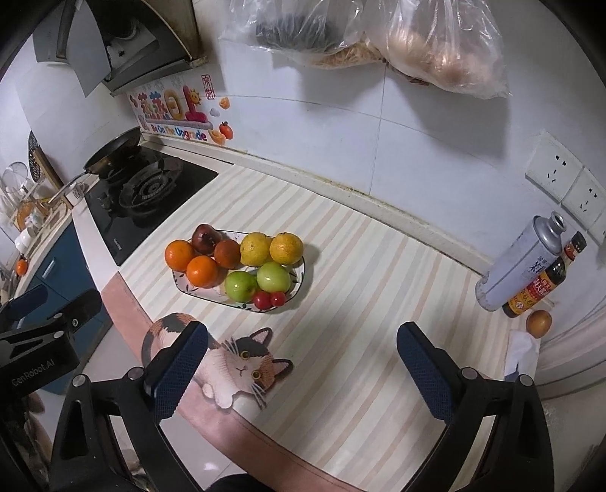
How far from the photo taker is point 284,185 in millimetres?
597

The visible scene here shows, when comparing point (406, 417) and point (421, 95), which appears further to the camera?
point (406, 417)

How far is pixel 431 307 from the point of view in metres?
0.39

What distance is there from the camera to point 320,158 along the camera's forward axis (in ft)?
1.61

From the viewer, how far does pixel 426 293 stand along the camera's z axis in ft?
1.32

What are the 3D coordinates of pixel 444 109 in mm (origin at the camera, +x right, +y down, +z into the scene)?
(215, -222, 251)

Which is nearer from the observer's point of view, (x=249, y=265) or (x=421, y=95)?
(x=421, y=95)

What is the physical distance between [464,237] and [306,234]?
340 mm

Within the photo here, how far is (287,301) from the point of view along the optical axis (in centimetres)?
38.7

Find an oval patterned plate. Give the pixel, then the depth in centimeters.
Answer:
(182, 285), 42.3 centimeters

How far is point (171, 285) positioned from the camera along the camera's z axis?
449 mm

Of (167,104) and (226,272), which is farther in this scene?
(167,104)

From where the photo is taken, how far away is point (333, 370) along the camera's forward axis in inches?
13.54

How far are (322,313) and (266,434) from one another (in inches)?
9.14

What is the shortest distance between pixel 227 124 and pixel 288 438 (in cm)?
74.4

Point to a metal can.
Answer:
(519, 261)

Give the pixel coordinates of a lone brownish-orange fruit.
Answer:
[539, 323]

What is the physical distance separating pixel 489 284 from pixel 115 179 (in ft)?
4.10

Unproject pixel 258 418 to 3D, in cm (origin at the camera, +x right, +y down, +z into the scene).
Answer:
(-6.7, 25.5, 30.3)

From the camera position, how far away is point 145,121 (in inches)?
32.82
